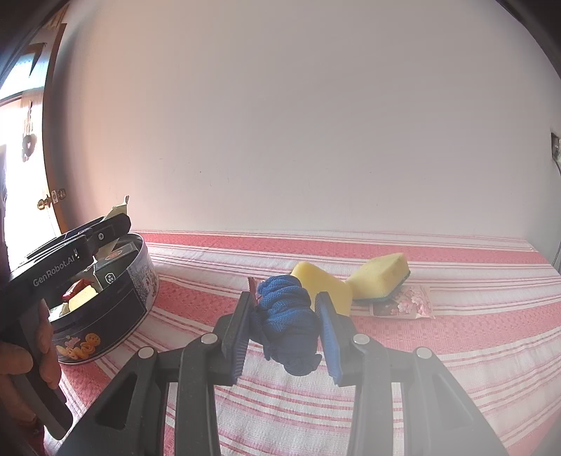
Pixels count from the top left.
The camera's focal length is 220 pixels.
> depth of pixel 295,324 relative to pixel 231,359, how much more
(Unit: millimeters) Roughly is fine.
Around 24 millimetres
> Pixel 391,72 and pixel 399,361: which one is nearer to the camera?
Pixel 399,361
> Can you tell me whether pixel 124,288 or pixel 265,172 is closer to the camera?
Pixel 124,288
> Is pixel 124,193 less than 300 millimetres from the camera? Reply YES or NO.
NO
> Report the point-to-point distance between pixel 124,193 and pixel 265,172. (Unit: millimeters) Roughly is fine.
Around 435 millimetres
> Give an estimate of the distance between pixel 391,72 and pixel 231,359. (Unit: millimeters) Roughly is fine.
Around 398 millimetres
